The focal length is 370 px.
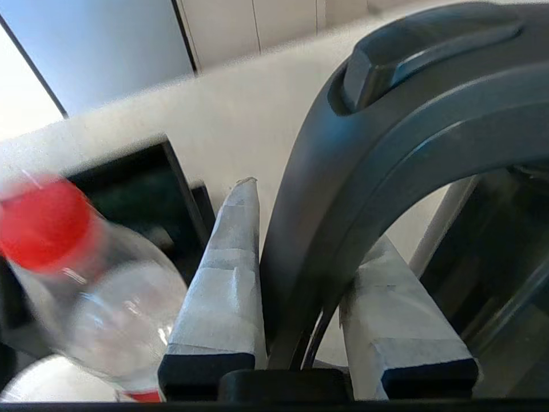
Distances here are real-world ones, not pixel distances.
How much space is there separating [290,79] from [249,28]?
4.780 feet

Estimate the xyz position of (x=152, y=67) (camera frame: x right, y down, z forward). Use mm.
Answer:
(-578, -655, 1730)

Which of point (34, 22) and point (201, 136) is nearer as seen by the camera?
point (201, 136)

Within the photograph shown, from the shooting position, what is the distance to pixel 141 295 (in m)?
0.164

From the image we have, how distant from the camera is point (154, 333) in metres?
0.174

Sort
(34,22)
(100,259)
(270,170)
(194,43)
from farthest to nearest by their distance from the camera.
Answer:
(194,43) → (34,22) → (270,170) → (100,259)

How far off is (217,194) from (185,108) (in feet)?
0.626

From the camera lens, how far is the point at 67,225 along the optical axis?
0.131 meters

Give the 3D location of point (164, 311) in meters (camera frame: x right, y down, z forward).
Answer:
(-0.053, 0.051, 0.176)

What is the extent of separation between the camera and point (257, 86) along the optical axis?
0.561m

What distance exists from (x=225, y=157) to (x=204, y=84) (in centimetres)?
18.0

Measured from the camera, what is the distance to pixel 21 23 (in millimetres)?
1417

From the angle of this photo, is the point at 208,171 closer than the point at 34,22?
Yes

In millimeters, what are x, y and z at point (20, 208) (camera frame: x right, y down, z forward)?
(-90, 1, 126)

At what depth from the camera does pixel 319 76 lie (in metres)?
0.561

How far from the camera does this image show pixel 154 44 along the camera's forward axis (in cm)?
166.5

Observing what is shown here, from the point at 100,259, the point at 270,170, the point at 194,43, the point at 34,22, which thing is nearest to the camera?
the point at 100,259

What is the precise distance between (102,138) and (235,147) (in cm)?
20.0

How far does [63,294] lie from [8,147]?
50.3 centimetres

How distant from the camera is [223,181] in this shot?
43.7 centimetres

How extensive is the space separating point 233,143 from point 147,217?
19.9cm

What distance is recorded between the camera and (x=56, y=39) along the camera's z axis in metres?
1.501
